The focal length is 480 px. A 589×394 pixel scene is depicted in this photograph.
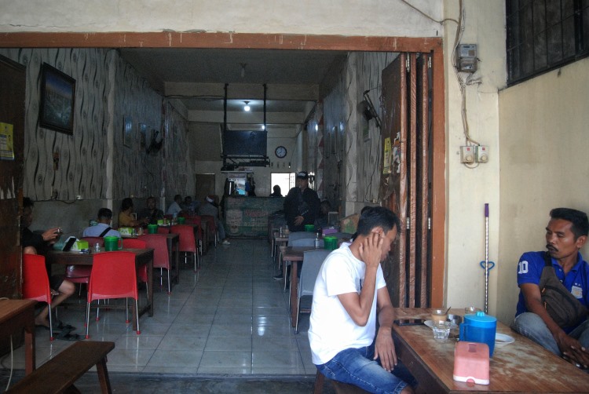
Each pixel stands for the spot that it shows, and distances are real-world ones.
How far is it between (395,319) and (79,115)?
5822 millimetres

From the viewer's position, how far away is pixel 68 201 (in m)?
6.21

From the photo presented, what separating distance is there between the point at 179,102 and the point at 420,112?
36.8 ft

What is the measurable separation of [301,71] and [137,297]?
7.34m

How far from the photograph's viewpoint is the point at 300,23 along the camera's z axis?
3436 mm

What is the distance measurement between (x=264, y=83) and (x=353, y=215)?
6.32 m

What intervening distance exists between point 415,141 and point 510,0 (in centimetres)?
122

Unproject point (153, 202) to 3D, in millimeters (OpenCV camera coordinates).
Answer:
(-2715, 98, 9234)

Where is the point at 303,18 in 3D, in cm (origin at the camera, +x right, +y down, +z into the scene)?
(6, -128, 344)

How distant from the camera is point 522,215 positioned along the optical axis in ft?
10.6

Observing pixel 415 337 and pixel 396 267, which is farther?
pixel 396 267

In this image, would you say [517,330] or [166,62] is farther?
[166,62]

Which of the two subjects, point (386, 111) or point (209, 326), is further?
point (209, 326)

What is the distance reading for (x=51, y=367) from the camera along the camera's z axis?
233cm

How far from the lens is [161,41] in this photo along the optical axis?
3.42 metres

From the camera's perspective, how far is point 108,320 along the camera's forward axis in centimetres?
480

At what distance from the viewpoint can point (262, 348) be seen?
403 cm

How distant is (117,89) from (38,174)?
299 centimetres

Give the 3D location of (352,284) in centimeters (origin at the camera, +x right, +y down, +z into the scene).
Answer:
(26, 39, 214)

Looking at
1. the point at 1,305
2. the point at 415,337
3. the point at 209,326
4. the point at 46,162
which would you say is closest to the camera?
the point at 415,337

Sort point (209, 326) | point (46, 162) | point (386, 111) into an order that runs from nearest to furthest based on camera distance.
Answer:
1. point (386, 111)
2. point (209, 326)
3. point (46, 162)

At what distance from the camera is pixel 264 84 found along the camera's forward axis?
11.7 metres

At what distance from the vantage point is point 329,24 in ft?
11.3
